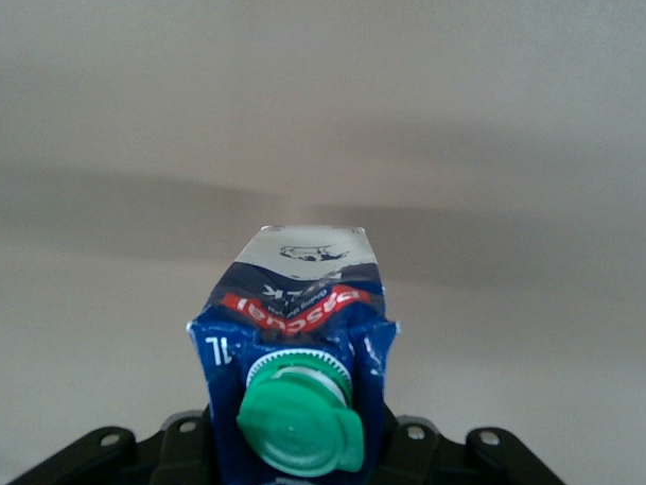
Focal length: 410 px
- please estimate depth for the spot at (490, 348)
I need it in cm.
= 50.8
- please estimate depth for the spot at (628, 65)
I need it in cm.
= 36.2
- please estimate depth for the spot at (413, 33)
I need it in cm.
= 34.5
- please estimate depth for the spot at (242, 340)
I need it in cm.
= 10.4
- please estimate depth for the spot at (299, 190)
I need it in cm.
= 40.5
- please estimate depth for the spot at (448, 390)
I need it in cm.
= 53.9
